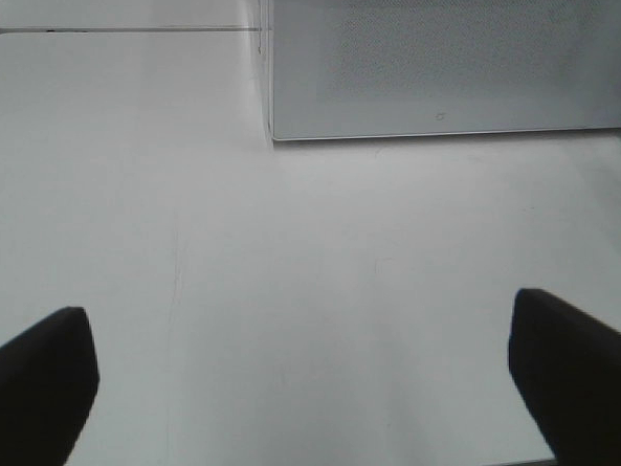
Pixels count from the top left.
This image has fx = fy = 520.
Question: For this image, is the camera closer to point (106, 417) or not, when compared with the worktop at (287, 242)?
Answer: yes

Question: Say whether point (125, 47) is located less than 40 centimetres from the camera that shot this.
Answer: no

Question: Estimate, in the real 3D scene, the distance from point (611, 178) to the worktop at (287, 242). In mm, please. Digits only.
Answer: 339

